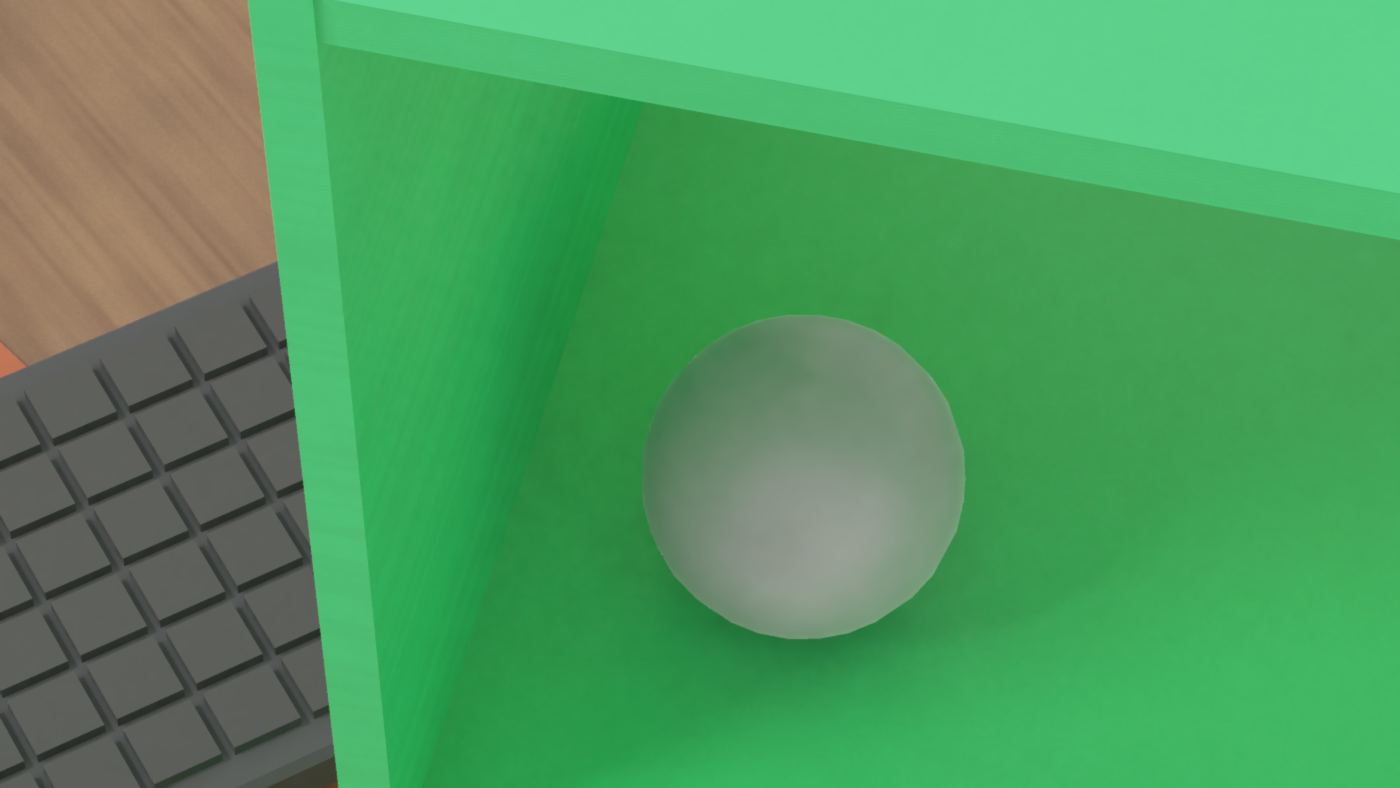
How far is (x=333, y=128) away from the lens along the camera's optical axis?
473 millimetres

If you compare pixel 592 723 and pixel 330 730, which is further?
pixel 330 730

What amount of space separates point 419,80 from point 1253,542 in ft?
0.53

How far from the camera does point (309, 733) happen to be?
98.1 cm

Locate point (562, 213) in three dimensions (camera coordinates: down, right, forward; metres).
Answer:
(-0.025, -0.019, 0.615)

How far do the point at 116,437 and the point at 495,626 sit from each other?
0.43 meters

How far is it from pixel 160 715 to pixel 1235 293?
39.8cm

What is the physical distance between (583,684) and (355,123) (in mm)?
140

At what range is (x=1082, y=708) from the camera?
1.971 feet

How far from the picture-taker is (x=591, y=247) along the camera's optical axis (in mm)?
643

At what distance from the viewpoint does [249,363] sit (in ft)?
3.42

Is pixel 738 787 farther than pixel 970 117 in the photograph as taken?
Yes

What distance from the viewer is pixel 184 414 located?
1030 millimetres

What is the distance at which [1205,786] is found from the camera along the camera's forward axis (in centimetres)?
59.4

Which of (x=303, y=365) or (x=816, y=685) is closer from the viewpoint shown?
(x=303, y=365)

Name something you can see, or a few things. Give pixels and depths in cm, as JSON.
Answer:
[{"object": "ball", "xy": [803, 476], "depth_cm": 57.6}]

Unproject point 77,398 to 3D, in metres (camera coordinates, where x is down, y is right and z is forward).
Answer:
(0.001, -0.142, 1.032)

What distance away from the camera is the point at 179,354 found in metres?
1.04
